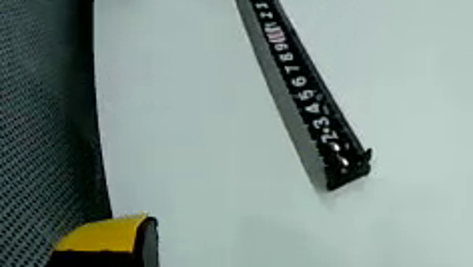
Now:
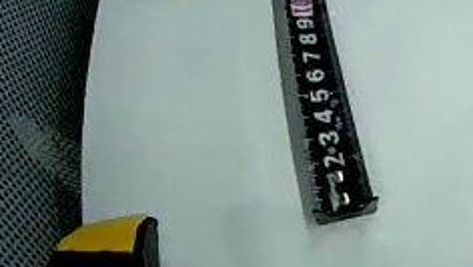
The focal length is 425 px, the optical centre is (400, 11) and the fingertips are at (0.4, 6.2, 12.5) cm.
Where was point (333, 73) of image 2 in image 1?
[314, 78]
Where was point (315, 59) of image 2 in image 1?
[296, 70]
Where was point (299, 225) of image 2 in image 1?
[312, 198]
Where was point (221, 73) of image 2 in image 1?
[219, 97]
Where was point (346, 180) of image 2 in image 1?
[342, 148]
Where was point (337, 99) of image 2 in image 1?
[322, 94]
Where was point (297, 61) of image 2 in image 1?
[283, 73]
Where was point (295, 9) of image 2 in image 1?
[271, 37]
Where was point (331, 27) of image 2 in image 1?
[304, 47]
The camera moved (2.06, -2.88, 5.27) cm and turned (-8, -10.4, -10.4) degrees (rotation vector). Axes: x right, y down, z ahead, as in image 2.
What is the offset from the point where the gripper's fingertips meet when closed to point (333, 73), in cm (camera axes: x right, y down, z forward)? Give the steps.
Same point in image 1: (314, 78)
Lens distortion: small
With the camera's turn undone = (314, 78) rotated by (8, 10.4, 10.4) degrees = (387, 8)
Shift in y = 8 - 73 = -65 px
Pixels from centre = 8 - 11 = -3 px
Depth = (focal length · move down - pixels from centre · move ahead) / shift = (425 · (-2.88) - (-3) · 5.27) / (-65) = (-1224 - (-15.81)) / (-65) = -1208.19 / (-65) = 18.6 cm
Right of the camera = (x - centre x) · depth / focal length = (333 - 400) · 18.6 / 425 = -2.9 cm
Down from the camera = (y - centre y) · depth / focal length = (73 - 11) · 18.6 / 425 = 2.7 cm
From the fingertips = (right, down, depth) - fingertips = (-2.9, 2.7, 18.6) - (0.4, 6.2, 12.5) = (-3.3, -3.5, 6.1) cm
Between the fingers? no
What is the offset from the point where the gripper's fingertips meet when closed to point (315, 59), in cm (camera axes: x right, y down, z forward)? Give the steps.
Same point in image 1: (296, 70)
Lens distortion: small
With the camera's turn undone = (296, 70) rotated by (8, 10.4, 10.4) degrees = (372, -3)
Shift in y = -3 - 59 = -62 px
Pixels from centre = -3 - 11 = -14 px
Depth = (focal length · move down - pixels from centre · move ahead) / shift = (425 · (-2.88) - (-14) · 5.27) / (-62) = (-1224 - (-73.78)) / (-62) = -1150.22 / (-62) = 18.6 cm
Right of the camera = (x - centre x) · depth / focal length = (315 - 400) · 18.6 / 425 = -3.7 cm
Down from the camera = (y - centre y) · depth / focal length = (59 - 11) · 18.6 / 425 = 2.1 cm
From the fingertips = (right, down, depth) - fingertips = (-3.7, 2.1, 18.6) - (0.4, 6.2, 12.5) = (-4.1, -4.1, 6.1) cm
Between the fingers? no
